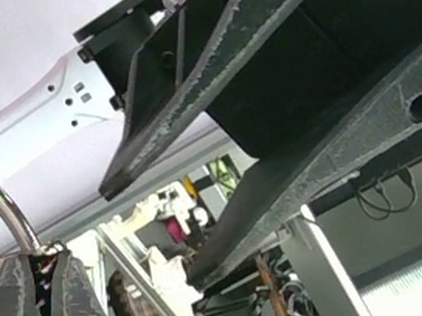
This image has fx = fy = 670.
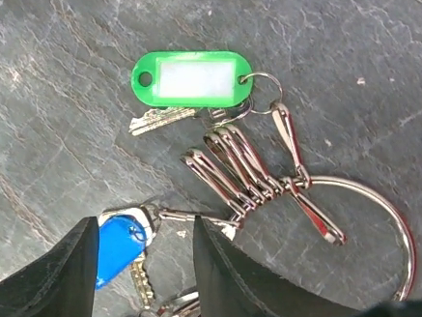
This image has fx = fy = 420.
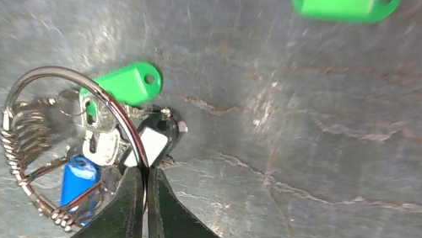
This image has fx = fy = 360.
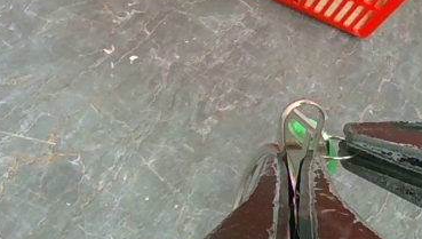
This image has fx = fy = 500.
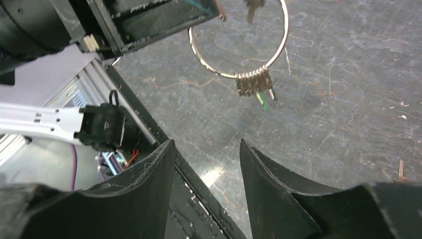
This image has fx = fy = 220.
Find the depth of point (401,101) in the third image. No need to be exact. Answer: 20 cm
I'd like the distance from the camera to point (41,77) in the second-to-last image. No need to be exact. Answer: 49 cm
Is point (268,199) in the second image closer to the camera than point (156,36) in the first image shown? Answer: Yes
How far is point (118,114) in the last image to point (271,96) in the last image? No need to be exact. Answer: 31 cm
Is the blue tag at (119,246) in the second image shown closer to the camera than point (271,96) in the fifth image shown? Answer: Yes
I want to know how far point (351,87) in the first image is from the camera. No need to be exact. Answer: 23 cm
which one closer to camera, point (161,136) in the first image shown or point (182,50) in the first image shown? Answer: Point (161,136) in the first image shown
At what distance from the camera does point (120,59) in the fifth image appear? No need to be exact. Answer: 62 cm
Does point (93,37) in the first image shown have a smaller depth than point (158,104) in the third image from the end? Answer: No
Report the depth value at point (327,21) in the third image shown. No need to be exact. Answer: 19 cm
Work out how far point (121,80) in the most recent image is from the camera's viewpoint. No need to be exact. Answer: 60 cm
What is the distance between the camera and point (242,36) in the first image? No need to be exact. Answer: 19 cm
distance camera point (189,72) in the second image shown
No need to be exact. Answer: 17 cm
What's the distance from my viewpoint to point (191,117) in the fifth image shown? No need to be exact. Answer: 49 cm
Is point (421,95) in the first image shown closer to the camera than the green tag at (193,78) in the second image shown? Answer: No
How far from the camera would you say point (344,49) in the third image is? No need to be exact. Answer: 20 cm
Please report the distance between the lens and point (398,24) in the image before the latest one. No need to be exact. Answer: 68 cm
